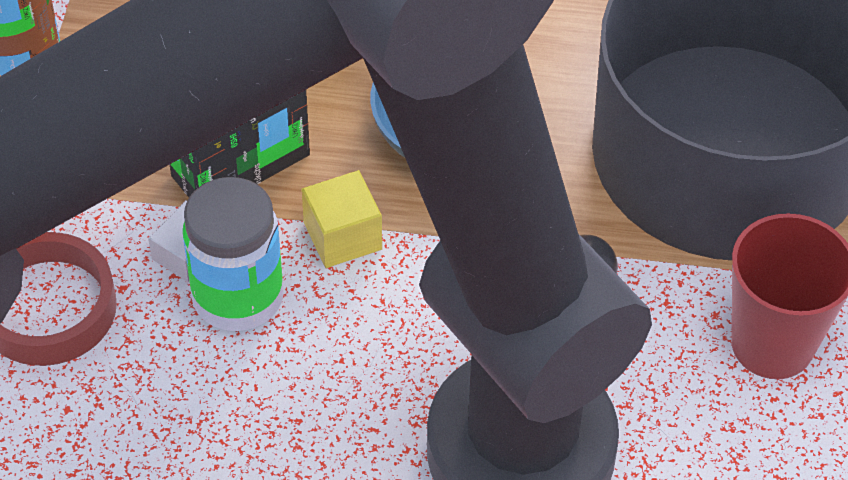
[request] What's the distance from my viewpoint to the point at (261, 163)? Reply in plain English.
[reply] Roughly 1.41 meters from the viewpoint.
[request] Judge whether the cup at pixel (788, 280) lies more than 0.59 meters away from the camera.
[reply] Yes
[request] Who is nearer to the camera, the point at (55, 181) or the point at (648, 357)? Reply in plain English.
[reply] The point at (55, 181) is closest.
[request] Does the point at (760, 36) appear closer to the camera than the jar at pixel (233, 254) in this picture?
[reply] No
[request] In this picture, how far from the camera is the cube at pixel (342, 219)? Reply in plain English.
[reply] Somewhere near 1.35 meters.
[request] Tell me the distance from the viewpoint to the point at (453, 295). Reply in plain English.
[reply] Close to 1.14 meters.
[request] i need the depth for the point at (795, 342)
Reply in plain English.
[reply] Depth: 1.28 meters.
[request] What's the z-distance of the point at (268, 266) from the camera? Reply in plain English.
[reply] It's about 1.30 meters away.
